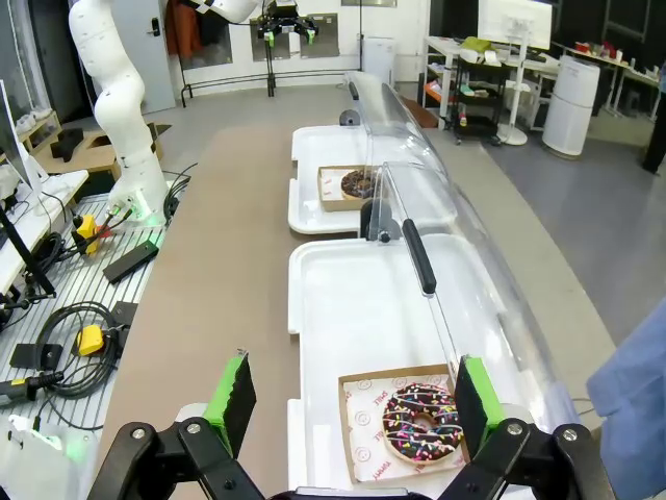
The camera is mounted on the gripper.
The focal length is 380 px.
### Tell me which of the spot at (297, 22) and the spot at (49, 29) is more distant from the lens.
the spot at (49, 29)

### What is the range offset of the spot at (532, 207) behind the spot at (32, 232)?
approx. 141.0 cm

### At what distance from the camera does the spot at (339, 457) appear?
approx. 38.2 cm

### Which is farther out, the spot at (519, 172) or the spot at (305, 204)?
the spot at (519, 172)

